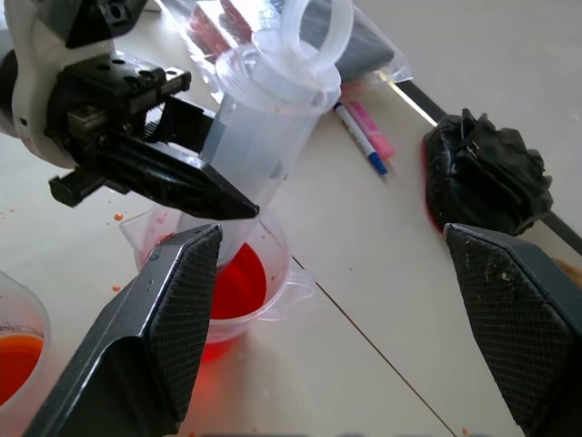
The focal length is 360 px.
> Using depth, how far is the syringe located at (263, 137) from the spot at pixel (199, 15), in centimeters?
around 37.8 centimeters
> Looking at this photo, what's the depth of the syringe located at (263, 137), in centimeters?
around 14.7 centimeters
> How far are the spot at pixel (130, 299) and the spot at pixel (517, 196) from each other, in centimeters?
around 45.3 centimeters
